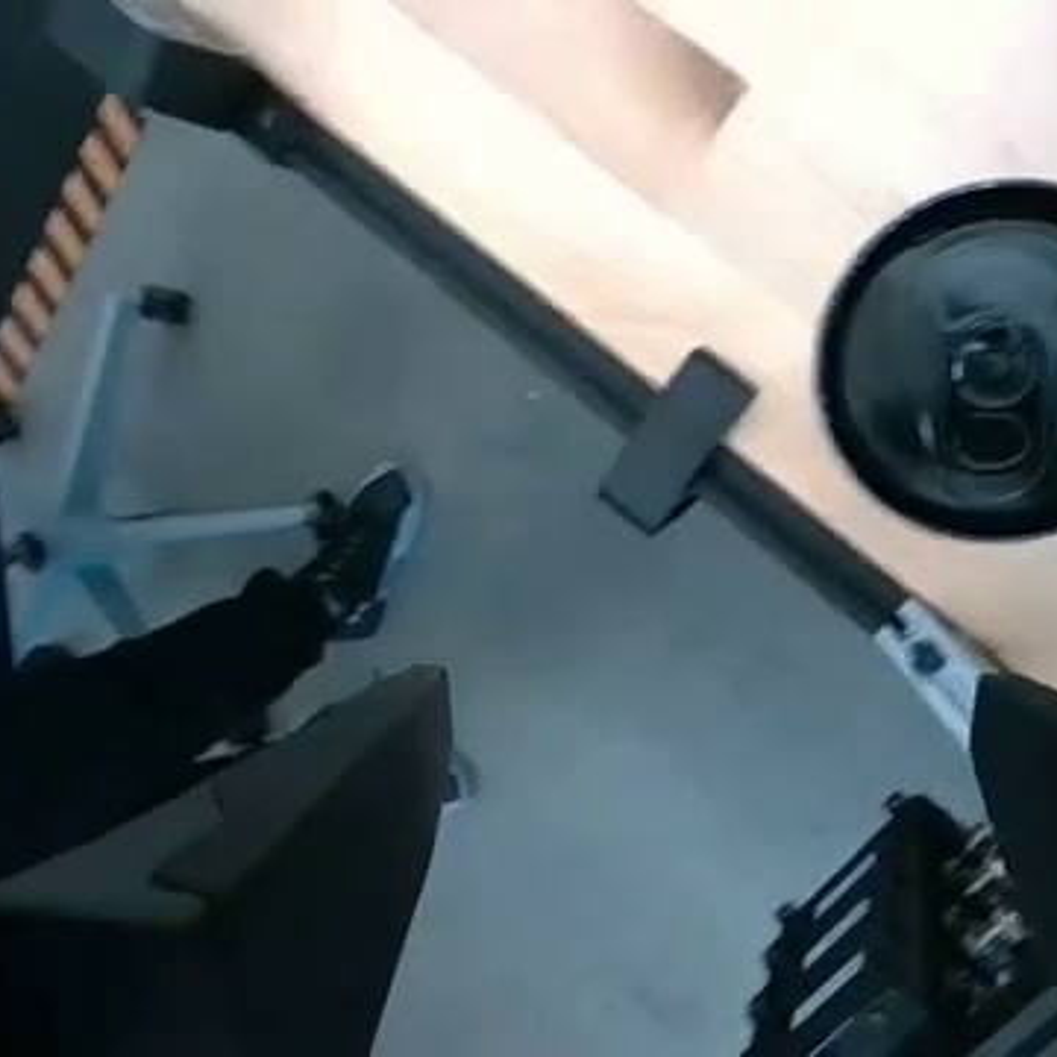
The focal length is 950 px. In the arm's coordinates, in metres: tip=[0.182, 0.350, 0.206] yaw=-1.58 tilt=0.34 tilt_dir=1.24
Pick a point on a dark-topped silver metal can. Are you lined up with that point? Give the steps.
Dark-topped silver metal can: pixel (1008, 359)
Spot straight below the gripper: (871, 435)
Offset right in the image ≈ 0.031 m
Offset up in the image ≈ 0.035 m
Image right, in the arm's axes = (cos(yaw), sin(yaw)) = (cos(-1.58), sin(-1.58)) = (-0.009, -1.000)
Image up, in the arm's axes = (-sin(yaw), cos(yaw)) = (1.000, -0.009)
Move = offset right × image right + offset up × image up = 0.031 × (-0.009, -1.000) + 0.035 × (1.000, -0.009) = (0.035, -0.031) m
Target = tip + move = (0.182, 0.350) + (0.035, -0.031) = (0.217, 0.319) m
Distance to move = √(0.035² + (-0.031)²) = 0.047 m
Lined up (within 0.02 m)? 0.047 ≥ 0.02, so no
